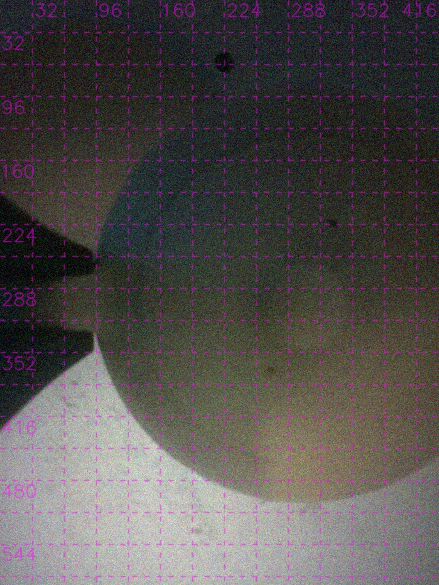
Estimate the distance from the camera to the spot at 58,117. ~21.4 centimetres
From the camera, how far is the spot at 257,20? ~20.3 centimetres
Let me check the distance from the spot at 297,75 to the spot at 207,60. ~3.5 centimetres
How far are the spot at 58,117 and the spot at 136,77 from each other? ~3.4 centimetres
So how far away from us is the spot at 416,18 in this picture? ~18.6 centimetres
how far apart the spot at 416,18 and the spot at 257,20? ~5.5 centimetres
